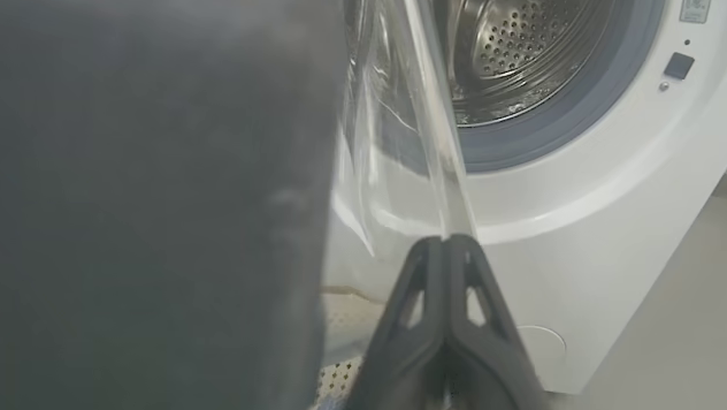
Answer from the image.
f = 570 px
how far away is the spot at (588,316) from the camera in this shot

62.5 centimeters.

how far away is the spot at (500,103) from the camera in this shot

51.0 centimeters.

how far away is the spot at (719,367) from the camera in this shot

81.7 centimeters.

